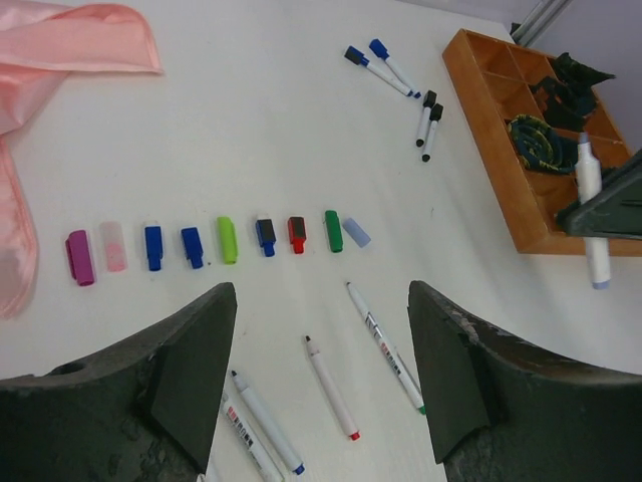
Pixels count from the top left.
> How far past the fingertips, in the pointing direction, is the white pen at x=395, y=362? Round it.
5 centimeters
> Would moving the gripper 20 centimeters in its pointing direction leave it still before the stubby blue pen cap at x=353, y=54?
yes
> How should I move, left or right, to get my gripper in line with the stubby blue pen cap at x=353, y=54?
right
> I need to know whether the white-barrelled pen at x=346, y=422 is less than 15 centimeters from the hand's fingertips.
no
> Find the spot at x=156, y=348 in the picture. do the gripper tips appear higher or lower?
higher
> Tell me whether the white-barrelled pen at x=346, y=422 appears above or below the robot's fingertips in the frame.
below
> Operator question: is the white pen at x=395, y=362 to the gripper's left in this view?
no
